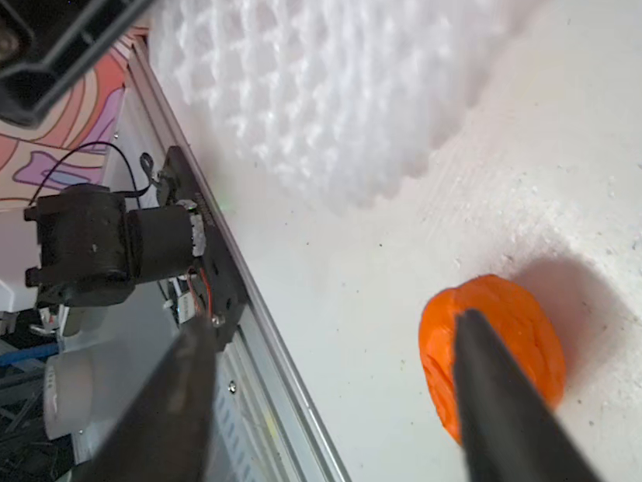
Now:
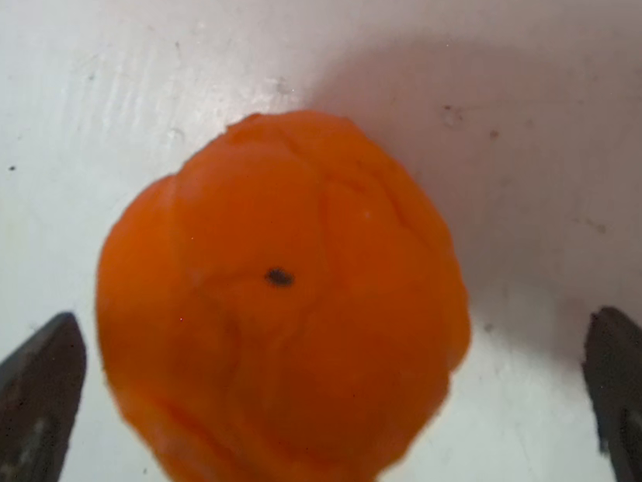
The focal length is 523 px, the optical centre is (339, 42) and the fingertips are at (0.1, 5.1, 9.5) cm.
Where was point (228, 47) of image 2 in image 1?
[487, 233]
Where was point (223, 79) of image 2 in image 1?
[484, 245]
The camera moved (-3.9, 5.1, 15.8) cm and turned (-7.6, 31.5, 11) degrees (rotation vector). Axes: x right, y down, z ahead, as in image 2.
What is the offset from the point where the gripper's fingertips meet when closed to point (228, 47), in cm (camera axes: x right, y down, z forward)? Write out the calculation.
Match in image 1: (487, 233)
Lens distortion: small, but non-square pixels can throw off triangulation
Depth by eye ≈ 12.4 cm
Right of the camera = (x - centre x) × depth / focal length = (228 - 339) × 12.4 / 523 = -2.6 cm
Down from the camera = (y - centre y) × depth / focal length = (47 - 42) × 12.4 / 523 = 0.1 cm
Offset = (right, down, depth) - fingertips = (-2.6, 0.1, 12.4) - (0.1, 5.1, 9.5) = (-2.7, -5.0, 2.9) cm
Between the fingers? no
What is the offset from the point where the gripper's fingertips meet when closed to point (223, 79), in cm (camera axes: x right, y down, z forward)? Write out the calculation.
Match in image 1: (484, 245)
Lens distortion: small, but non-square pixels can throw off triangulation
Depth by eye ≈ 12.6 cm
Right of the camera = (x - centre x) × depth / focal length = (223 - 339) × 12.6 / 523 = -2.8 cm
Down from the camera = (y - centre y) × depth / focal length = (79 - 42) × 12.6 / 523 = 0.9 cm
Offset = (right, down, depth) - fingertips = (-2.8, 0.9, 12.6) - (0.1, 5.1, 9.5) = (-2.9, -4.2, 3.1) cm
Between the fingers? no
